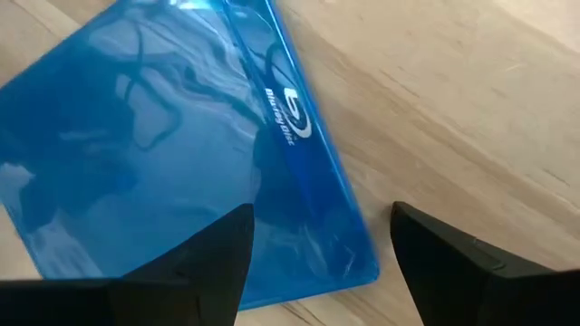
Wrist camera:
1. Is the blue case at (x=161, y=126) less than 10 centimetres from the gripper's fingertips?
Yes
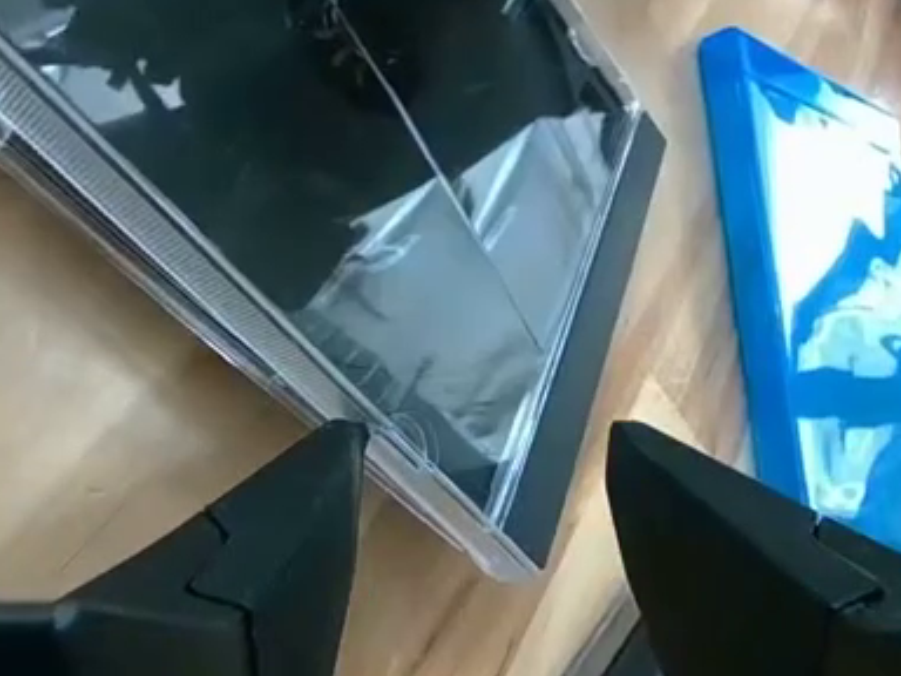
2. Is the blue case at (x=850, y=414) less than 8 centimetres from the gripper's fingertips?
No
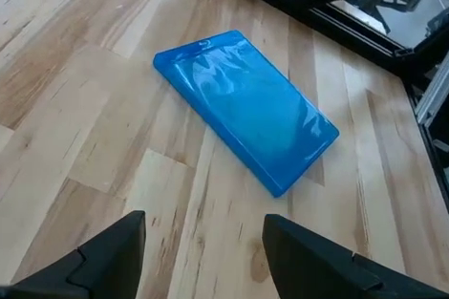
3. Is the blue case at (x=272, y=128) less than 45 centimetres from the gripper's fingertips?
Yes
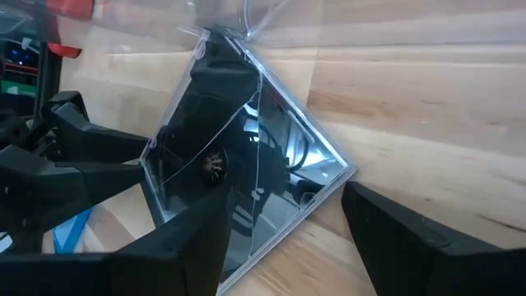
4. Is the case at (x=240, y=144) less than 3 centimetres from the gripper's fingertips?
No
